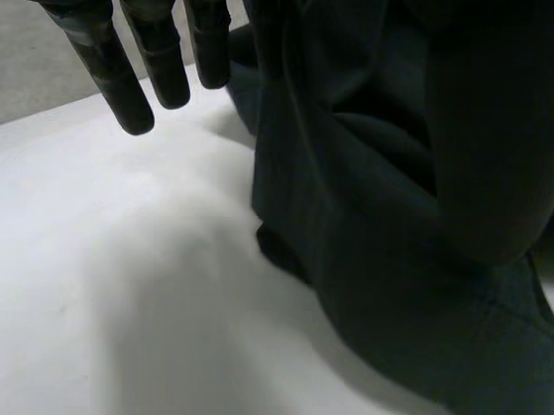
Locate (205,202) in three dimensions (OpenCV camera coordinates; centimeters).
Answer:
(-4.8, -0.3, 26.3)

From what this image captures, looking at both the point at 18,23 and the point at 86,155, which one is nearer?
the point at 86,155

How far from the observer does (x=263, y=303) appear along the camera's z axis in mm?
185

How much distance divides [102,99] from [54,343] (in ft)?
1.61

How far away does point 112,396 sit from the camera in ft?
0.50

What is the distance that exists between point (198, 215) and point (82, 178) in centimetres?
14.3

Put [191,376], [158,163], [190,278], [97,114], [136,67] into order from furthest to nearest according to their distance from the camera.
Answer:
[136,67]
[97,114]
[158,163]
[190,278]
[191,376]

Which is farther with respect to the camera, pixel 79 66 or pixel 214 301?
pixel 79 66

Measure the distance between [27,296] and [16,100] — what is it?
0.49 m

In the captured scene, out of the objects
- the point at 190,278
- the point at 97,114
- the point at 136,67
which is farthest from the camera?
the point at 136,67

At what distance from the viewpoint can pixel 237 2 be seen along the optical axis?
0.71 m

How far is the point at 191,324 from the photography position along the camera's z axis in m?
0.18

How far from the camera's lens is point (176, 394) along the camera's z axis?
15.2cm

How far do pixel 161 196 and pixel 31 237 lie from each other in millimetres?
89

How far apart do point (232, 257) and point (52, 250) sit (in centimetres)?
12.0

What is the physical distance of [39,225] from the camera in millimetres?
274

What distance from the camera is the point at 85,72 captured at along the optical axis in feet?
2.02

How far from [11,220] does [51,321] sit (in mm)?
135

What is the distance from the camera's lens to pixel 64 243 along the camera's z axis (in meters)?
0.25

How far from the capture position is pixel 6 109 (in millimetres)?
574

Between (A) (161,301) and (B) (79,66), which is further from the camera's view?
(B) (79,66)

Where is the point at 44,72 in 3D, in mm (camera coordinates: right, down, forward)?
(-351, -204, 584)

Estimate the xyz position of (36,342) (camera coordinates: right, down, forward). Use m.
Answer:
(-0.112, 0.063, 0.182)
